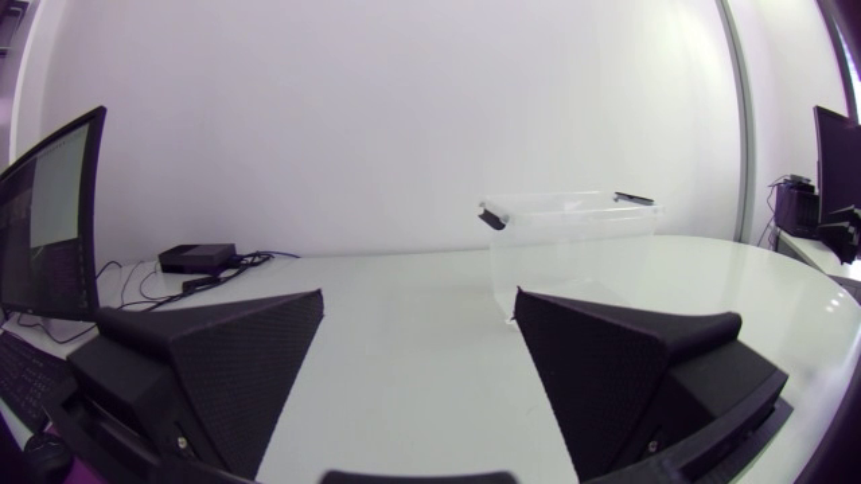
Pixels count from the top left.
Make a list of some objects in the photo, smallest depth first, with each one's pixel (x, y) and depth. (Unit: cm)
- clear plastic storage box: [565, 244]; 36.8 cm
- black power adapter box: [210, 258]; 65.5 cm
- black cable: [256, 258]; 76.4 cm

